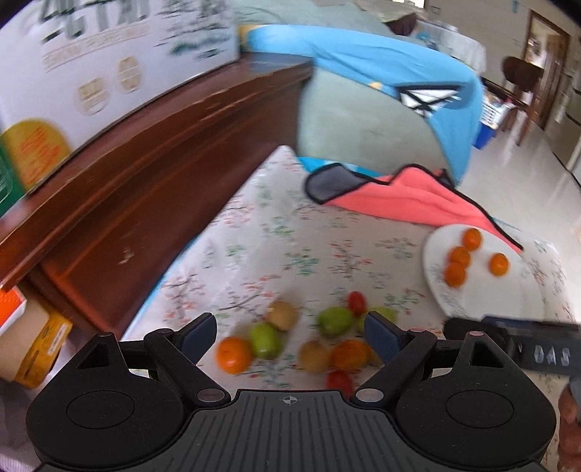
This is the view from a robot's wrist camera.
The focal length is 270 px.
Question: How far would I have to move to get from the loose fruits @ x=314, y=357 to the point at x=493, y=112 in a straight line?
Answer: 180.6 cm

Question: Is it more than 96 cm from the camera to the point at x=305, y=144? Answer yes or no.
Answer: no

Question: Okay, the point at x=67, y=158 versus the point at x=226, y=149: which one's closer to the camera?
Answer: the point at x=67, y=158

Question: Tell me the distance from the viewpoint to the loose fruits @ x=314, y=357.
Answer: 21.8 cm

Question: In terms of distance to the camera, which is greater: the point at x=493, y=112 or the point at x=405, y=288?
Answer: the point at x=493, y=112

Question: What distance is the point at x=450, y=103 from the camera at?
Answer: 32.4 cm

